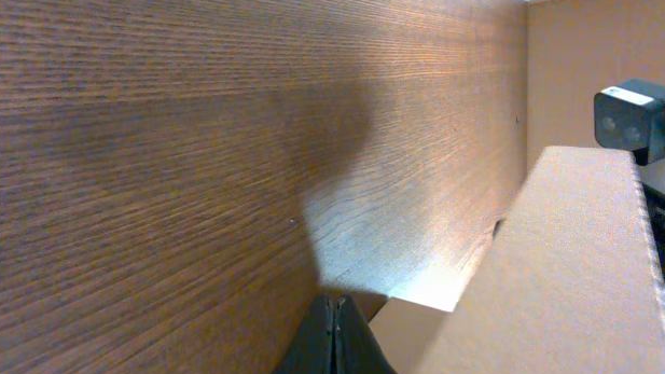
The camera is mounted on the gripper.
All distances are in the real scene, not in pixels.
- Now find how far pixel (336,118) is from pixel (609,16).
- 79.3 cm
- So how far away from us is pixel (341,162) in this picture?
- 24.9 cm
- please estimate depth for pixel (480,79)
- 50.9 cm
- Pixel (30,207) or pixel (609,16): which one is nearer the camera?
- Pixel (30,207)
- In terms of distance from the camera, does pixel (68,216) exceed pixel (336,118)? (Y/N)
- N
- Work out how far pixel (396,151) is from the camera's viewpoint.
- 31.3 cm
